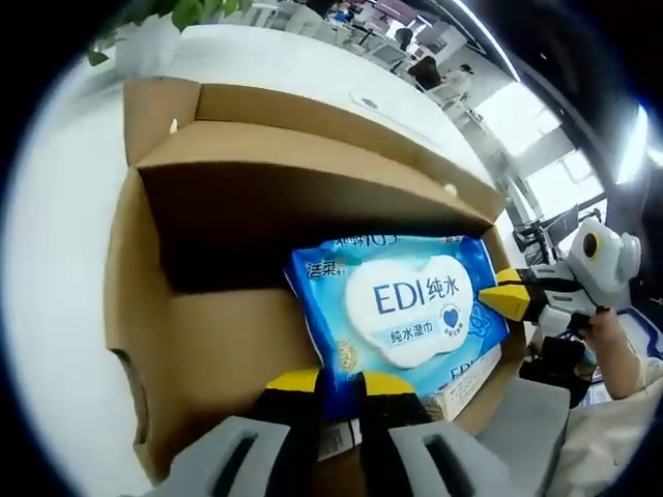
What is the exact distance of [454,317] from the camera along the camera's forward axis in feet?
0.469

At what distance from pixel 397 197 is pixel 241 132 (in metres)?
0.118

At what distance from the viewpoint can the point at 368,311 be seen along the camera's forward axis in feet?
0.398

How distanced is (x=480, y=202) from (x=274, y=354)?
261 mm

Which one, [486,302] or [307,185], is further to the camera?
[486,302]

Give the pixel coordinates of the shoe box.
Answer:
(166, 342)

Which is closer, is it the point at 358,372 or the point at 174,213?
the point at 174,213

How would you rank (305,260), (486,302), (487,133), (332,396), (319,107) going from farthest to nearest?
(487,133) → (319,107) → (486,302) → (305,260) → (332,396)

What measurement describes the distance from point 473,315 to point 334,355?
0.122 meters

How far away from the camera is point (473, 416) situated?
0.339 ft

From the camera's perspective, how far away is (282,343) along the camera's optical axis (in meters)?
0.136

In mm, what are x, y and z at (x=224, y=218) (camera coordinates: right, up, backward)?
(-55, 24, -90)

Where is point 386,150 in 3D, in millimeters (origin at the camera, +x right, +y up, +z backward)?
(59, 157, -252)

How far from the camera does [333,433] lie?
105 mm

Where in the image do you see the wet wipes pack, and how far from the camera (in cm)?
(399, 303), 12.9 cm

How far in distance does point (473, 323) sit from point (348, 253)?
0.383ft

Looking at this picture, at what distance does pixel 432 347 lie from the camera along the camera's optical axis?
0.127 meters

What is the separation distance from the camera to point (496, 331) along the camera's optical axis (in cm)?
14.7

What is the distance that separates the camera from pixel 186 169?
5.8 cm
